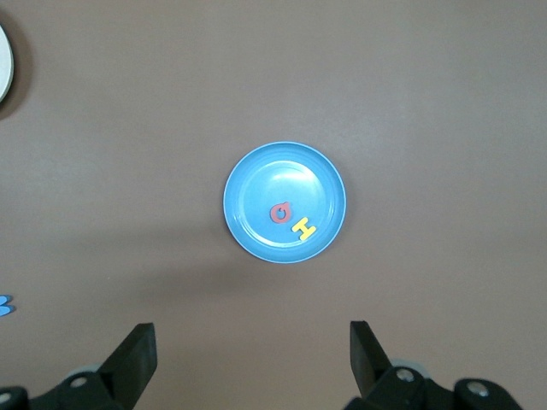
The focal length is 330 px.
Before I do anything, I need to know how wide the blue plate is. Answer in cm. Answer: 19.7 centimeters
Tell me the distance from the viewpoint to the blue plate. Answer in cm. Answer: 54.8 centimeters
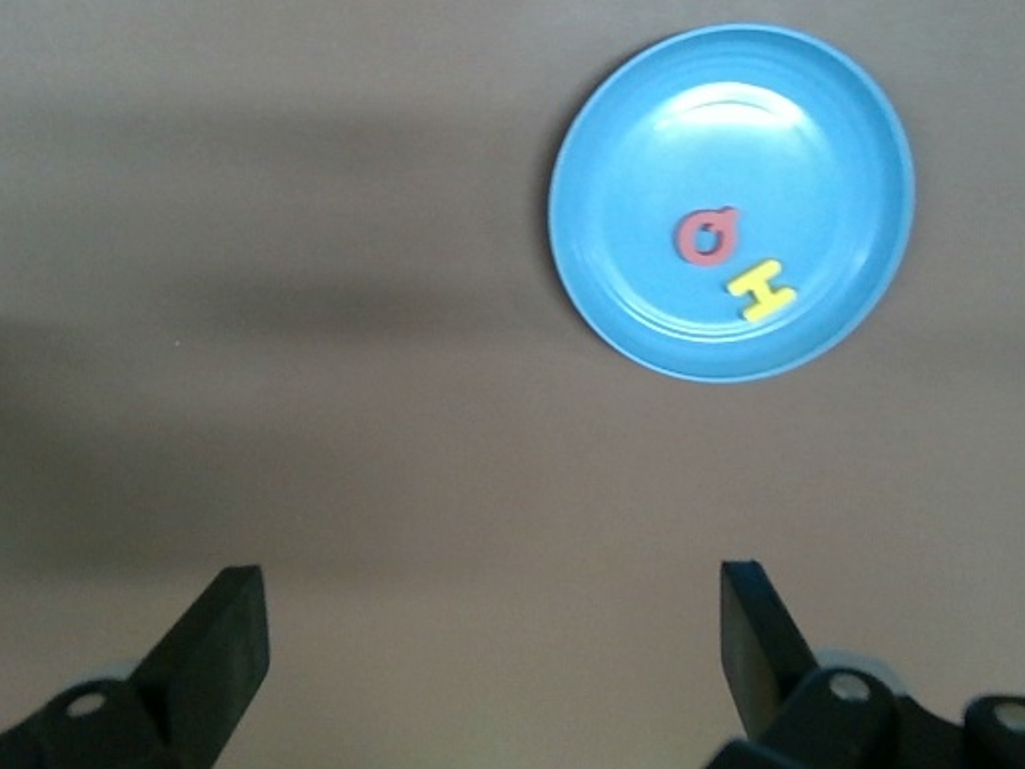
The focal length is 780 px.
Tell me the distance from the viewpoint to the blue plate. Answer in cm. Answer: 43.3 centimeters
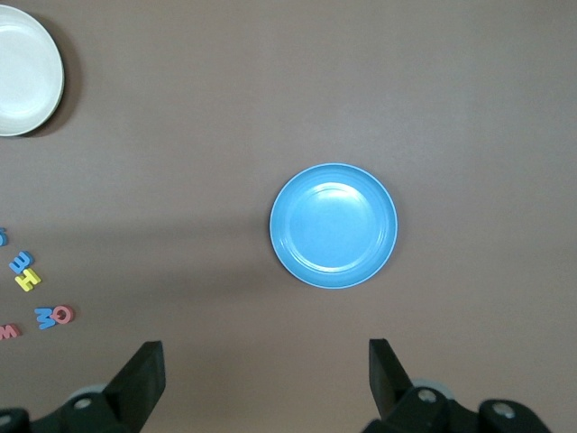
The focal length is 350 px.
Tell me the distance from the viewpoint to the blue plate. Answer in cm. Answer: 55.8 centimeters
